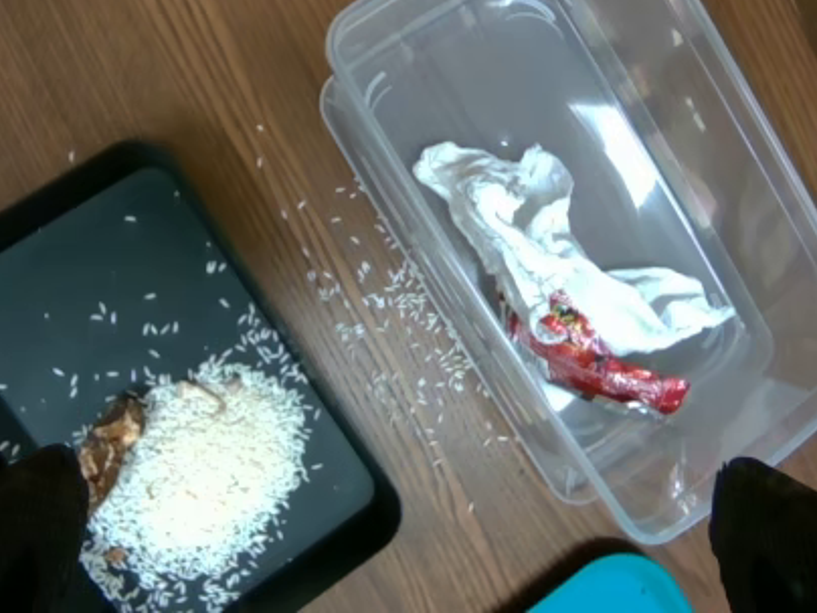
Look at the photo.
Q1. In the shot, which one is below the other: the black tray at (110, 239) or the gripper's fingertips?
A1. the gripper's fingertips

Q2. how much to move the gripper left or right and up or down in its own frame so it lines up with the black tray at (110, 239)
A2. left by 172 millimetres / down by 90 millimetres

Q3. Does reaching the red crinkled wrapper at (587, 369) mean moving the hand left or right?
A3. right

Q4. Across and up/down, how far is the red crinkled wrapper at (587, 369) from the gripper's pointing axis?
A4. right by 113 millimetres / down by 172 millimetres

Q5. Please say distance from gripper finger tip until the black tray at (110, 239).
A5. 336 millimetres

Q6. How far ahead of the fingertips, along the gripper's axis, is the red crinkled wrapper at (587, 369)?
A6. 262 millimetres

